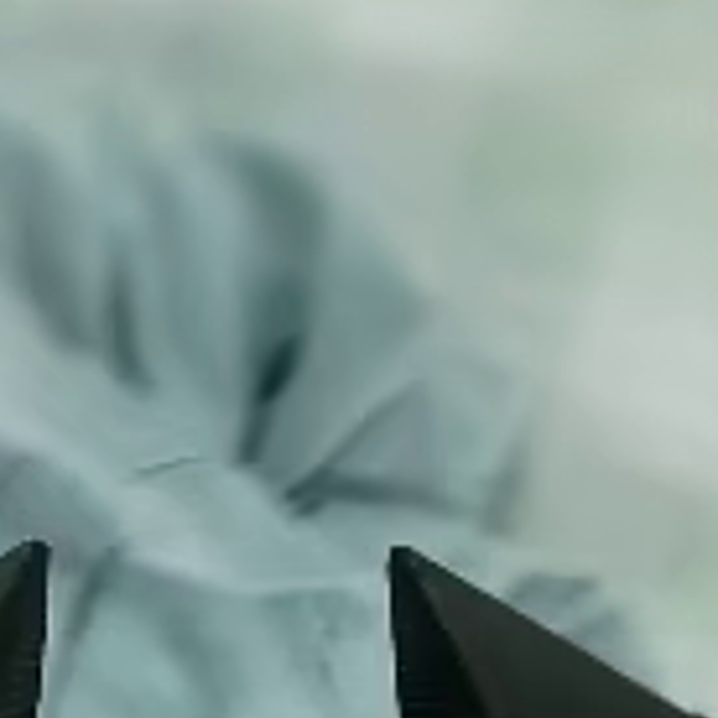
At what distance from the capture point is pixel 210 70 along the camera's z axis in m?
0.295

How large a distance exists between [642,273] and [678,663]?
9.7 centimetres

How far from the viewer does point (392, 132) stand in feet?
0.999

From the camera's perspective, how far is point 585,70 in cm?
31.5

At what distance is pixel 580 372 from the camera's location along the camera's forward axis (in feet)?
1.016

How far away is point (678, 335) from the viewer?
315mm

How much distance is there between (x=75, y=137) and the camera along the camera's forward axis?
289 mm

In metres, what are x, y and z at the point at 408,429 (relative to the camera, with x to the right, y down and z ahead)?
(0.012, 0.017, 0.305)

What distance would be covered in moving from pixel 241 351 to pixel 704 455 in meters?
0.116

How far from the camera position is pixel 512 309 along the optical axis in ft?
1.009

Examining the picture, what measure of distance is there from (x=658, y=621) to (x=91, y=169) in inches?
6.95

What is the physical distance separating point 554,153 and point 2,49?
0.134 metres

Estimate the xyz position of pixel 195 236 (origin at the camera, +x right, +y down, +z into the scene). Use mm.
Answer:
(-39, -29, 295)

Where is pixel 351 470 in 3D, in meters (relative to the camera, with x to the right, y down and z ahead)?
(-0.002, 0.027, 0.304)

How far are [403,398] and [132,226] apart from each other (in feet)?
0.252

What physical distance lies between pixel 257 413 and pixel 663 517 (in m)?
0.103

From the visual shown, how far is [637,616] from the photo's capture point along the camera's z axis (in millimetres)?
315

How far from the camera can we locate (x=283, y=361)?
0.985 feet
